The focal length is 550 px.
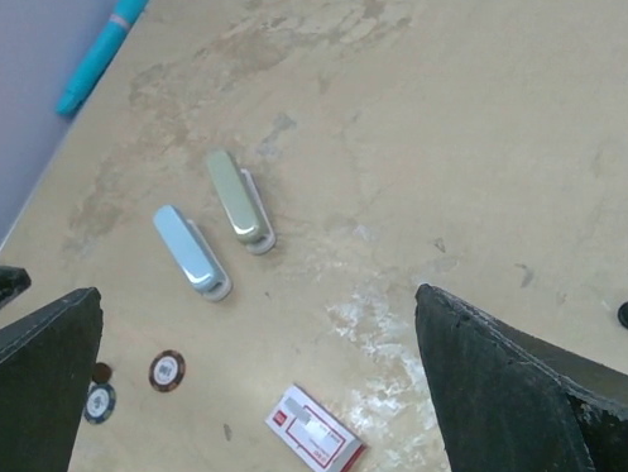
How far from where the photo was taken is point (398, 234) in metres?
0.49

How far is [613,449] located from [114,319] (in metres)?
0.56

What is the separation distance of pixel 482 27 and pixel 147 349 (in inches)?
18.14

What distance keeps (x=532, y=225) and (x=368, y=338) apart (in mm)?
156

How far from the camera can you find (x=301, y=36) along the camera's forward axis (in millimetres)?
657

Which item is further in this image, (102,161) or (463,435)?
(102,161)

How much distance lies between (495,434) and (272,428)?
372mm

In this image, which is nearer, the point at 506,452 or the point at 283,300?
the point at 506,452

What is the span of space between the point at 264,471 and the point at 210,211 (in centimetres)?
26.9

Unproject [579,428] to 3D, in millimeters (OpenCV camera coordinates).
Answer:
(35, 26, 77)

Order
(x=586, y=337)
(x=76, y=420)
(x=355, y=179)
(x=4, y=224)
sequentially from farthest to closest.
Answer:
(x=4, y=224)
(x=355, y=179)
(x=586, y=337)
(x=76, y=420)

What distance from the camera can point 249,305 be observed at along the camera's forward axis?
511 millimetres

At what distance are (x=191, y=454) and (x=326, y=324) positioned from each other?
162 millimetres

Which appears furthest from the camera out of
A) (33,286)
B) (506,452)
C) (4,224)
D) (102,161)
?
(4,224)

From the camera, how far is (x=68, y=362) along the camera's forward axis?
0.392 ft

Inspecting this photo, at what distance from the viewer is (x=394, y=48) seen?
1.934 feet

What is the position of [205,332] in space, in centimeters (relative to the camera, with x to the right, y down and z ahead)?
(-10.5, 9.1, 51.6)

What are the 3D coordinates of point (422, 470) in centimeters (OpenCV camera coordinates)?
(7.5, 16.5, 39.6)

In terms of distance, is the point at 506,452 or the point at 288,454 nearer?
the point at 506,452

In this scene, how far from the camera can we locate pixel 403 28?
59.8 cm

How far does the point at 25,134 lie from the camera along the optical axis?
0.77m

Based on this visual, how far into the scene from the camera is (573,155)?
46.2cm

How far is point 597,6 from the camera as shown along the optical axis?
1.703 feet
